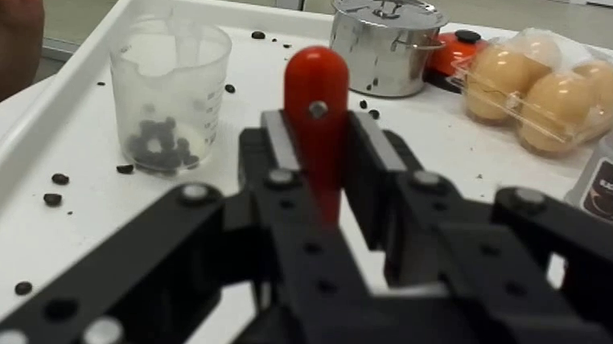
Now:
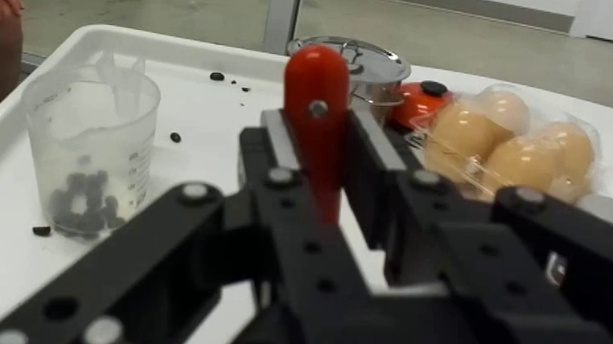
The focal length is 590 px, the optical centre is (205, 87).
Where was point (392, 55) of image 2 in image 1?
[430, 7]
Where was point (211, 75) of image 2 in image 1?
[252, 34]
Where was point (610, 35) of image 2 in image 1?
[611, 1]
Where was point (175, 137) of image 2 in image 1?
[230, 89]
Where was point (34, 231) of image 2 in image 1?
[117, 169]
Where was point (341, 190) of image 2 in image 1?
on the gripper
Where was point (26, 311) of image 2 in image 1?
on the gripper
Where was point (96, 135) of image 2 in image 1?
[180, 75]
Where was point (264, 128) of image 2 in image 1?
on the gripper
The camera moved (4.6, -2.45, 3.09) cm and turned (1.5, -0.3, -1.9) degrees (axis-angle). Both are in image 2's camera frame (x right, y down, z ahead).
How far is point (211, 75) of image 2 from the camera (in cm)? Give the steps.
In image 1: (252, 34)
Lens distortion: small
Corrected for the turn = (252, 34) rotated by (-1.5, 0.3, 1.9) degrees = (256, 51)
Shift in x = 256 - 211 = 45 px
Pixels from centre = 256 - 205 = 51 px
Depth = (focal length * move right - pixels from centre * move ahead) / shift = (590 * 4.6 - 51 * 3.09) / 45 = (2714 - 157.59) / 45 = 2556.41 / 45 = 56.8 cm
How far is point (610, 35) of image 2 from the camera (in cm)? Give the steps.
In image 1: (611, 1)
Lens distortion: small
Corrected for the turn = (611, 1) rotated by (-1.5, 0.3, 1.9) degrees = (617, 30)
Shift in x = 617 - 610 = 7 px, too small to triangulate
Depth by eye: about 273.5 cm
